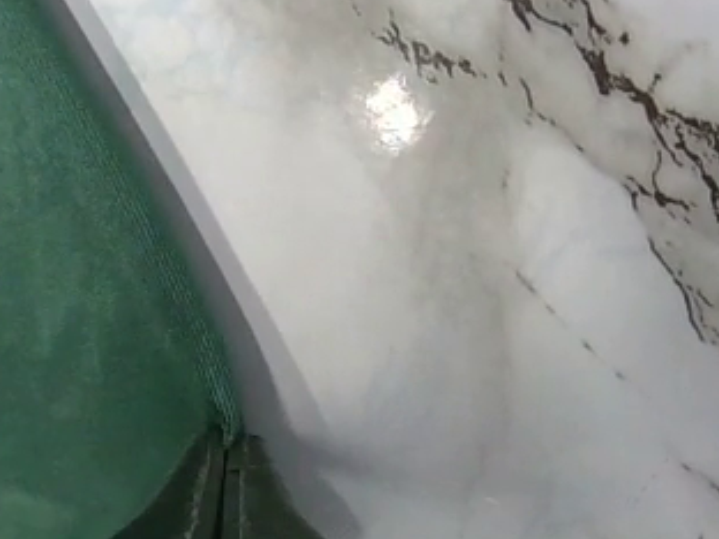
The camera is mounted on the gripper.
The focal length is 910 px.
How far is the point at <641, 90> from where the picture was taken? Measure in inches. I'd say 4.4 inches.
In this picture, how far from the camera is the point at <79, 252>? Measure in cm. 14.6 centimetres, roughly.
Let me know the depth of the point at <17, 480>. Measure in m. Depth: 0.174 metres.
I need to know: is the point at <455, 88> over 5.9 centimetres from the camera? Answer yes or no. yes
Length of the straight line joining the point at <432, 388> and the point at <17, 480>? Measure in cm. Close to 9.1 centimetres.
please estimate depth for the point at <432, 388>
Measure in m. The depth is 0.137 metres.
